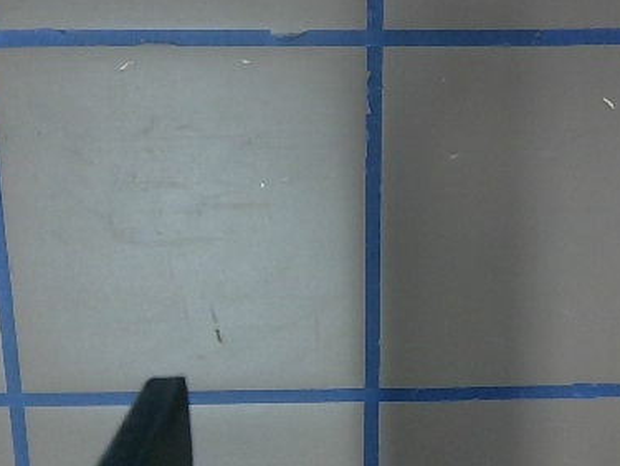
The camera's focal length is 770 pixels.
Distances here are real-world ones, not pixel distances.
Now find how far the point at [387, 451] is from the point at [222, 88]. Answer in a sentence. My estimate is 27.1 cm.
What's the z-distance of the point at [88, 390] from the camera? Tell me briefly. Roughly 53.6 cm from the viewpoint.
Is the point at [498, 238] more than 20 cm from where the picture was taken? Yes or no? yes
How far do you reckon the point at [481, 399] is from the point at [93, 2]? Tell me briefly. approx 35.8 cm
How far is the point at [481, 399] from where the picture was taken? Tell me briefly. Somewhere near 52.7 cm.
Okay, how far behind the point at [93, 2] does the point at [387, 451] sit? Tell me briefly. 7.0 cm farther.
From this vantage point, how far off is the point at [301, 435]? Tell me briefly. Depth: 53.8 cm.
